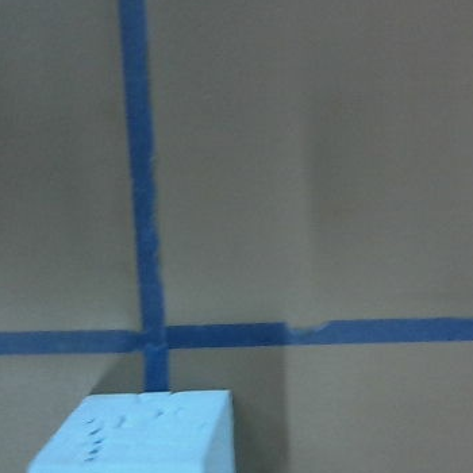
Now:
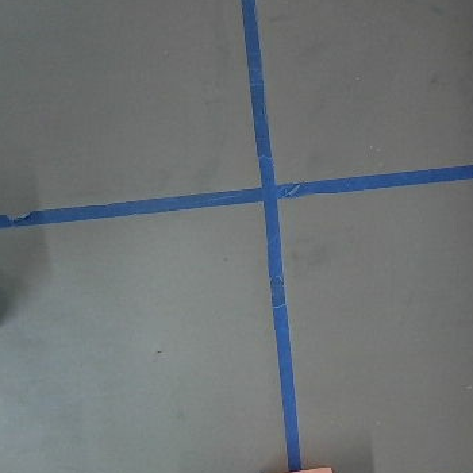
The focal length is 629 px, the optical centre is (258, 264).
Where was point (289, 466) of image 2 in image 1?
out of view
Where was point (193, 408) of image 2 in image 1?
out of view
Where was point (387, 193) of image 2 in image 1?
out of view
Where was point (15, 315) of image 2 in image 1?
out of view
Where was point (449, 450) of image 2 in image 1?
out of view
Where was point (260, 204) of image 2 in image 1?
out of view
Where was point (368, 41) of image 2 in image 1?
out of view
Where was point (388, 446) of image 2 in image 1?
out of view
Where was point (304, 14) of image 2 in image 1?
out of view
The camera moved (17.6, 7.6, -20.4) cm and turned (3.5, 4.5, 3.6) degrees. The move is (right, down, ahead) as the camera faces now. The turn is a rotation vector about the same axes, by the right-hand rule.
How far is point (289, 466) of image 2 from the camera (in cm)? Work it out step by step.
Same point in image 1: out of view, so can't triangulate
Depth ≈ 48.8 cm
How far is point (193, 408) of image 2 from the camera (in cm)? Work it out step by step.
Same point in image 1: out of view, so can't triangulate
Depth ≈ 48.0 cm
